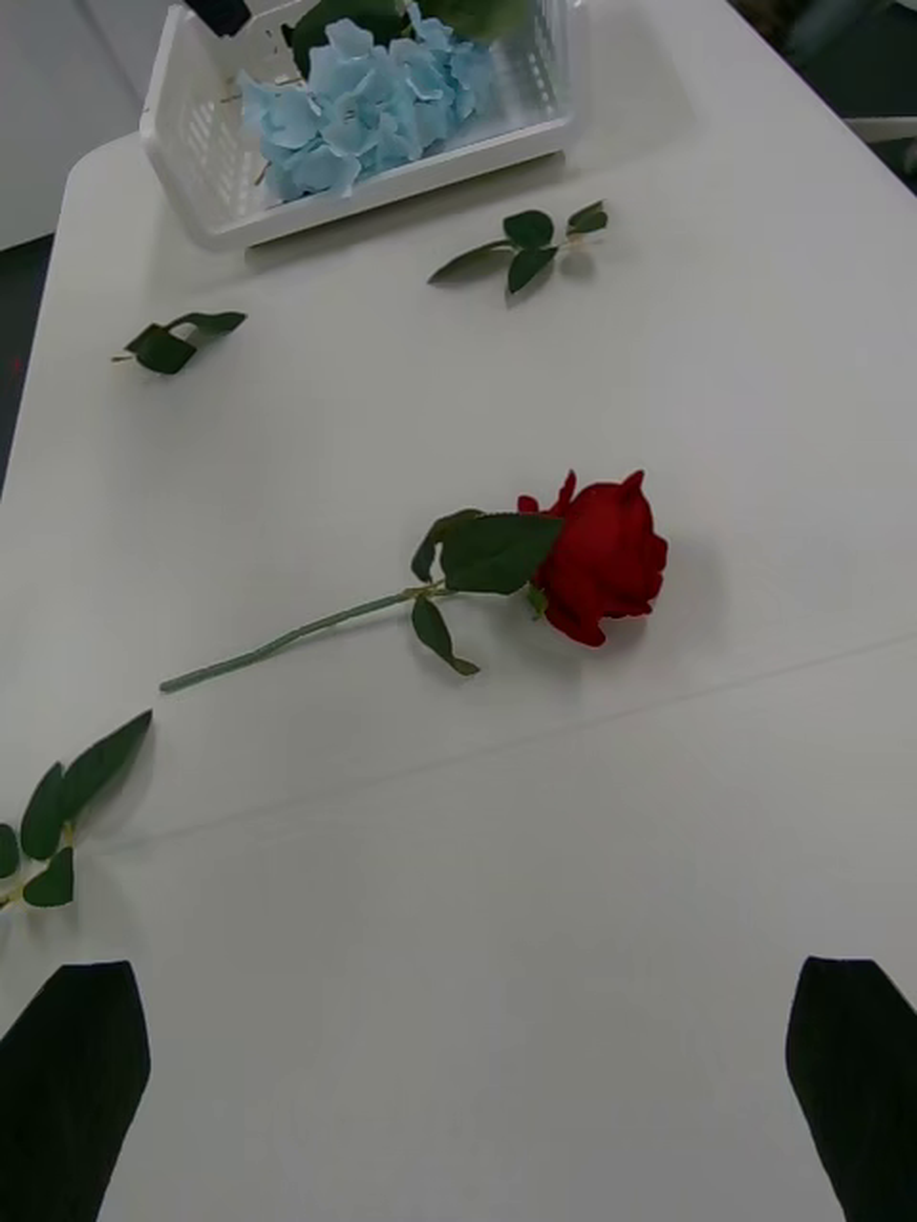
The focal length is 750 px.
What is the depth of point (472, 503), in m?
0.479
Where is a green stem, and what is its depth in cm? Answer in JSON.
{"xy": [402, 596], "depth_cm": 45.0}
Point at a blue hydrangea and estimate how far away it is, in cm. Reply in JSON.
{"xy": [354, 107], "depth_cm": 59.7}
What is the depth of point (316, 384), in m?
0.578
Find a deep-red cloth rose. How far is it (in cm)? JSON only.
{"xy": [606, 548], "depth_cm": 36.9}
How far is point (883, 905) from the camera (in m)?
0.313
